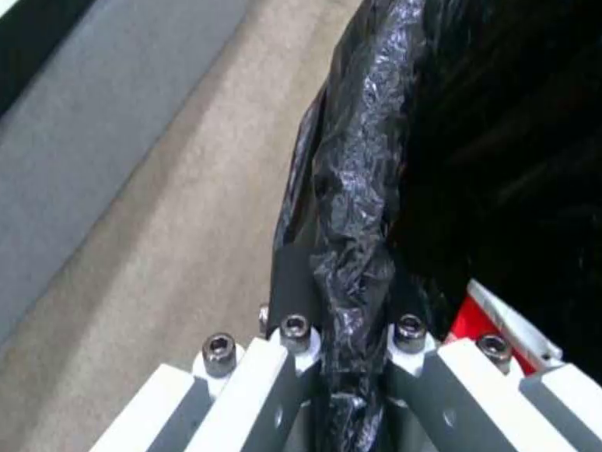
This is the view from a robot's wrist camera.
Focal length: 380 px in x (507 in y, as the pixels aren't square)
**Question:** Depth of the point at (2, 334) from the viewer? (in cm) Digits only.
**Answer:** 43.9

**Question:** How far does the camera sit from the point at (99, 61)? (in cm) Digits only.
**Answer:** 41.4

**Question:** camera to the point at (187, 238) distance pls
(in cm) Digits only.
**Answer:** 49.8

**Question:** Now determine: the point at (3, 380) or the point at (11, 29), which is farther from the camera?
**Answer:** point at (3, 380)

